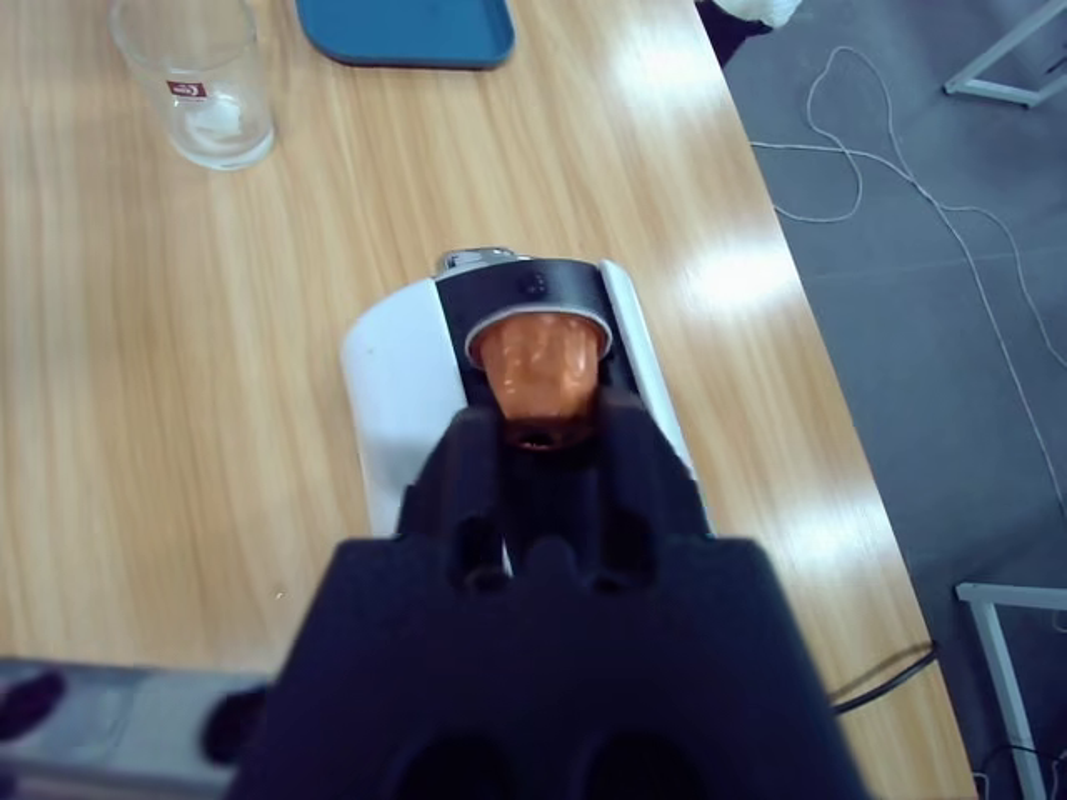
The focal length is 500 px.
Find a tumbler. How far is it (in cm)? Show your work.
Location: (197, 75)
Edges: (145, 91), (261, 68)
Size in pixels = sqrt((261 - 145)^2 + (91 - 68)^2) = 118 px
True size ≈ 6.3 cm
Distance = focal length * true size / size in pixels = 500 * 6.3 / 118 = 26.7 cm
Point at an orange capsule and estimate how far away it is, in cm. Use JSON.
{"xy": [534, 375], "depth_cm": 10.9}
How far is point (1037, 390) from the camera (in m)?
1.77
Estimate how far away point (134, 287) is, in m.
0.30
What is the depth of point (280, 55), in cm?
35.7
